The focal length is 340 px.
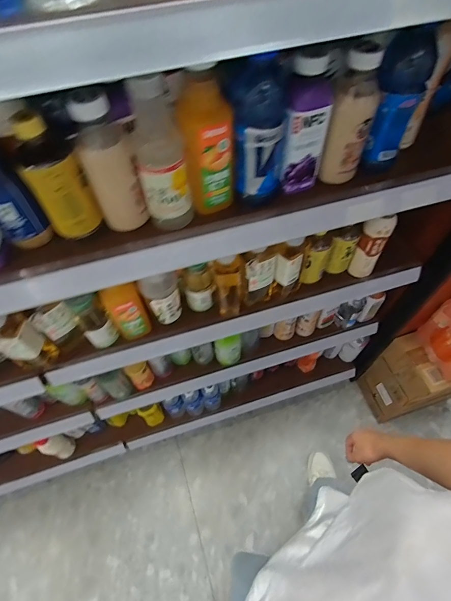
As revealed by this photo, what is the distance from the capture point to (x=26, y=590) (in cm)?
121.0

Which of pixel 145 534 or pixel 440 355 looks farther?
pixel 145 534

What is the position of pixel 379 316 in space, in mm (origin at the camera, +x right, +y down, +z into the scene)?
(476, 50, 1063)

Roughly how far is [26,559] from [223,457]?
0.79 metres

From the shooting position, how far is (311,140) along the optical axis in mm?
471

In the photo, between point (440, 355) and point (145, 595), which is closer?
point (440, 355)

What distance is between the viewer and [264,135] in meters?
0.43

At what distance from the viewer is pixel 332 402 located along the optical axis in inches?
55.71

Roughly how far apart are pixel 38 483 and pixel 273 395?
0.96 metres

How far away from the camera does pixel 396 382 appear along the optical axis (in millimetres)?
1188

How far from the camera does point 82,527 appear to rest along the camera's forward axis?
1279 mm

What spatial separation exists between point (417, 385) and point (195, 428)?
816mm

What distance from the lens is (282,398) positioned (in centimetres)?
137.7

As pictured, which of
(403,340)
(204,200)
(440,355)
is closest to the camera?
(204,200)

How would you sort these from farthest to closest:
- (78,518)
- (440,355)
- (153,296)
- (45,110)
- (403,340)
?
1. (78,518)
2. (403,340)
3. (440,355)
4. (153,296)
5. (45,110)

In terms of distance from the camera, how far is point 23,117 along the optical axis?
1.205ft

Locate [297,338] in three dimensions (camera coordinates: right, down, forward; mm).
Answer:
(229, 123, 1101)

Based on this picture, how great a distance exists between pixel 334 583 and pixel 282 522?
112.7 cm

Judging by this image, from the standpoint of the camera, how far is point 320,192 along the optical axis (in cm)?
55.4

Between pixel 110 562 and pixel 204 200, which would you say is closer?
pixel 204 200

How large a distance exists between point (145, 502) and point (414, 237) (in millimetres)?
1275

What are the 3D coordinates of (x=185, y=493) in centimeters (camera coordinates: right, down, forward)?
(-15.2, 73.5, 130.5)

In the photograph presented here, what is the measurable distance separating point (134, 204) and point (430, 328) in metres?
1.00
